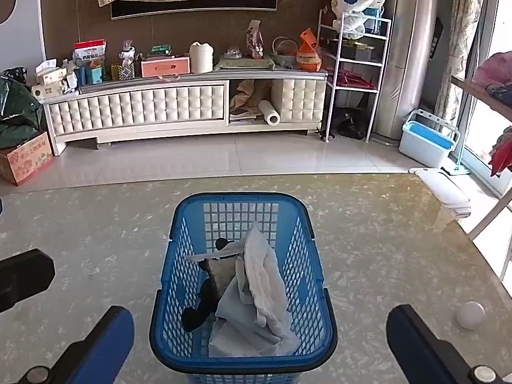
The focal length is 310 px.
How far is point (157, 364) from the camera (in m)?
0.363
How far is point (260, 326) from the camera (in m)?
0.331
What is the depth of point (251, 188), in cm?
69.3
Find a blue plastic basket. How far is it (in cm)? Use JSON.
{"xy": [203, 217], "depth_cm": 44.9}
